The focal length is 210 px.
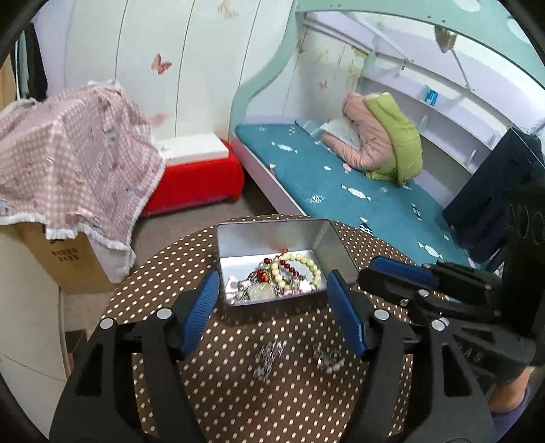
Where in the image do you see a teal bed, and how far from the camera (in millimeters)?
(358, 191), 1045 millimeters

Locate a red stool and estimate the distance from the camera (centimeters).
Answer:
(198,181), 113.0 centimeters

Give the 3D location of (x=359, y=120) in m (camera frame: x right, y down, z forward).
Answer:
(0.561, -0.641, 1.160)

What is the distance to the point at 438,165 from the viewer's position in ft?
3.849

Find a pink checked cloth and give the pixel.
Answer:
[75, 153]

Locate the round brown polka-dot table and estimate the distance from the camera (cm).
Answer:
(238, 392), 15.2 cm

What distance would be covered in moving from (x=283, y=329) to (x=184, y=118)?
1.337m

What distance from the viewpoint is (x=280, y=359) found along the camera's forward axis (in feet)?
0.613

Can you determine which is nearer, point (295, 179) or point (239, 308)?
point (239, 308)

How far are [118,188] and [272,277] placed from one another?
2.889ft

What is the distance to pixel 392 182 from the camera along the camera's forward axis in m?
1.256

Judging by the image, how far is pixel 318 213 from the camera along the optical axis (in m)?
0.833

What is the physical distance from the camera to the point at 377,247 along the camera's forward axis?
1.128 feet

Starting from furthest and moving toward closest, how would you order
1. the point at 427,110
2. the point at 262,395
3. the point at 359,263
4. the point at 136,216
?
the point at 427,110 → the point at 136,216 → the point at 359,263 → the point at 262,395

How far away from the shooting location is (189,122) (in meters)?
1.181

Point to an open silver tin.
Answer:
[327, 239]

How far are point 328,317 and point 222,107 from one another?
54.17 inches

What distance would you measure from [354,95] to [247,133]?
0.782 meters

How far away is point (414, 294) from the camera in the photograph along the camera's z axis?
0.102 metres

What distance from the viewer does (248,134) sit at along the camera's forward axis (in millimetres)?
1263

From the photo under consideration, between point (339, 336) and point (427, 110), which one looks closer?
point (339, 336)

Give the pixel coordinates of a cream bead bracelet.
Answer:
(312, 266)

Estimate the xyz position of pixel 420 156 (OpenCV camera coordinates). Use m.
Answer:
(0.994, -0.421, 1.099)
